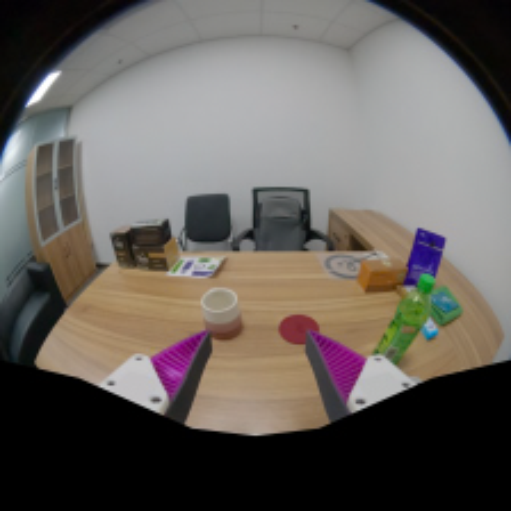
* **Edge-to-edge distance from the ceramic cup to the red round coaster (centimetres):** 8.1 cm
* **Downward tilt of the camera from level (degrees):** 26°
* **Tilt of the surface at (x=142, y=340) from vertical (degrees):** 90°
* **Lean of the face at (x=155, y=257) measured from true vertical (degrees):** 0°
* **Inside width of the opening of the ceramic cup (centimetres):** 6.7 cm
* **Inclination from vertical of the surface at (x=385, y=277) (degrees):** 3°
